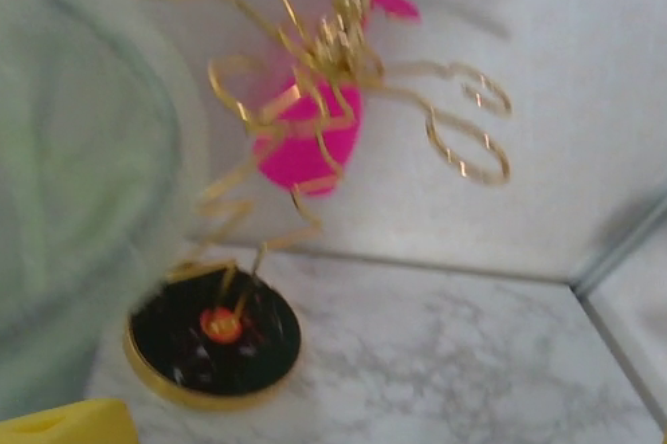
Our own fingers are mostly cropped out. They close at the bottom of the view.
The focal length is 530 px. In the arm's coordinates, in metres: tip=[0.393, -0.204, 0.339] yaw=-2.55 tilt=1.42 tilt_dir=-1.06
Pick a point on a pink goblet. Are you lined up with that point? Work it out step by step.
Pink goblet: pixel (302, 149)
Where the gripper would land, going straight down: below the image
Gap right in the image ~ -0.020 m
Gap up in the image ~ 0.335 m
Image right, in the arm's axes = (cos(yaw), sin(yaw)) = (cos(-2.55), sin(-2.55)) = (-0.830, -0.558)
Image up, in the arm's axes = (-sin(yaw), cos(yaw)) = (0.558, -0.830)
Move = gap right * image right + gap up * image up = -0.020 * (-0.830, -0.558) + 0.335 * (0.558, -0.830) = (0.204, -0.267) m
Target = tip + move = (0.393, -0.204) + (0.204, -0.267) = (0.597, -0.471) m
Length of the move = sqrt(0.204**2 + (-0.267)**2) = 0.336 m
Lined up (within 0.02 m)? 0.336 >= 0.02, so no
